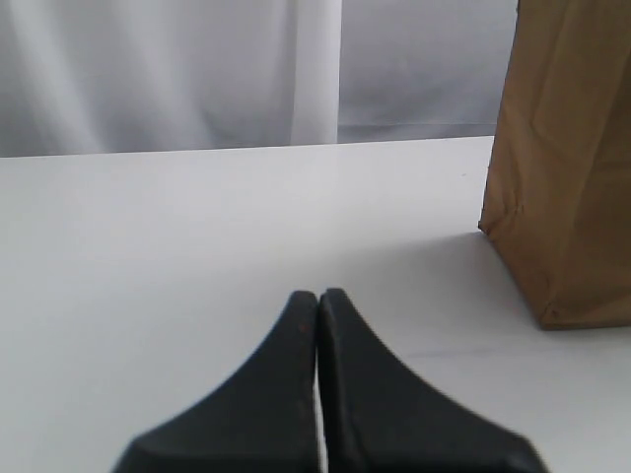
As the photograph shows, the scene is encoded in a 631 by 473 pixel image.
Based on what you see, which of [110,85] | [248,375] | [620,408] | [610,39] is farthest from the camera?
[110,85]

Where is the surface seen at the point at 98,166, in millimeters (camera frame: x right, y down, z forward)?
(-274, -62, 622)

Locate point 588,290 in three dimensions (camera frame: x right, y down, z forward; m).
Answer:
(0.189, 0.052, 0.337)

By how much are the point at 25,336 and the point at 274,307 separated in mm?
189

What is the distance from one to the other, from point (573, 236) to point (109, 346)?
0.333m

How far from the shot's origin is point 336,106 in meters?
0.702

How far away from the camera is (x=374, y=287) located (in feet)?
1.334

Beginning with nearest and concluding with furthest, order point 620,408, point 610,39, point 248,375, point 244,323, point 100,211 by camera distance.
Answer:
1. point 248,375
2. point 610,39
3. point 620,408
4. point 244,323
5. point 100,211

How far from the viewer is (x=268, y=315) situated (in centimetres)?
38.3

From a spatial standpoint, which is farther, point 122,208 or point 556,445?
point 122,208

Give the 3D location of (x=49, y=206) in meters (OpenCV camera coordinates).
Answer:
(-0.291, -0.009, 0.541)

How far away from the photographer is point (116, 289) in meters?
0.416

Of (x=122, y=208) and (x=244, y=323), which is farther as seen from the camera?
(x=122, y=208)

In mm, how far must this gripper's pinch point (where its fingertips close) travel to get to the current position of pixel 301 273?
308

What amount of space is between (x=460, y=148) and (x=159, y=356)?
1.488 ft

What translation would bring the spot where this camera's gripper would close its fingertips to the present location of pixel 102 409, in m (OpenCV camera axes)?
(-0.138, 0.094, 0.196)

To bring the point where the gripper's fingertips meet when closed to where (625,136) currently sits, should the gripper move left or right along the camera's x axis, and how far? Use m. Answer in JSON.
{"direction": "right", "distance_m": 0.176}

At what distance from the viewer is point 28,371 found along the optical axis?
34.3 centimetres

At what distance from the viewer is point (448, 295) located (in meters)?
0.396

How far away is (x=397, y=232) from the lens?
18.71 inches

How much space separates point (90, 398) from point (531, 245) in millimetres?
330

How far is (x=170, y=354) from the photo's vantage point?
35.2 centimetres

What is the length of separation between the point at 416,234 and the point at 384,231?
0.103 feet

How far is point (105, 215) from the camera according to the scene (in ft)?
1.708

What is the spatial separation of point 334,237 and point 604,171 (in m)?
0.240

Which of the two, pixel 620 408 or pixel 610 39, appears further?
pixel 620 408

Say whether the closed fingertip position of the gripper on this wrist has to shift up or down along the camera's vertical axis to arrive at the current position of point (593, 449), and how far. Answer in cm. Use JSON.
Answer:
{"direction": "down", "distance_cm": 10.5}
